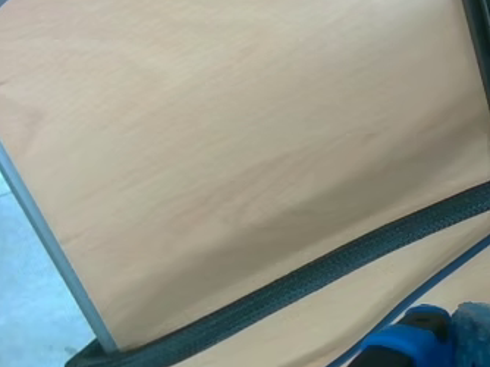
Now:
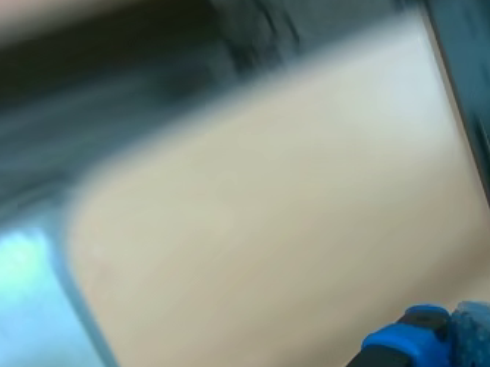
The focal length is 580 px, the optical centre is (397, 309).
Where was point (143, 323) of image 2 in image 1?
[77, 185]
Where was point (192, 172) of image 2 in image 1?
[128, 1]
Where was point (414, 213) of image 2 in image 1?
[392, 68]
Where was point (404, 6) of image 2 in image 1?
out of view
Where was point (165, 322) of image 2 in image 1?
[103, 184]
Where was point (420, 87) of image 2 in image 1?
out of view
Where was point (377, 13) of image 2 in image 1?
out of view
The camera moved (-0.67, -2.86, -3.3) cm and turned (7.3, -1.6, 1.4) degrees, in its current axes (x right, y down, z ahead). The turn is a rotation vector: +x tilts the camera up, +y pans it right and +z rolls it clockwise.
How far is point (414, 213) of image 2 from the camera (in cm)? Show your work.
Same point in image 1: (392, 68)
Lens distortion: small
Without the rotation = (392, 68) rotated by (-7.3, 1.6, -1.4) degrees = (403, 151)
Shift in y = 151 − 213 = -62 px
Pixels from centre = 151 − 309 = -158 px
Depth = (focal length × move down − pixels from centre × move ahead) / shift = (580 × (-2.86) − (-158) × (-3.3)) / (-62) = (-1658.8 − 521.4) / (-62) = -2180.2 / (-62) = 35.2 cm
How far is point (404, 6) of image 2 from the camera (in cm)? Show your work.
Same point in image 1: out of view, so can't triangulate
Depth ≈ 32.2 cm
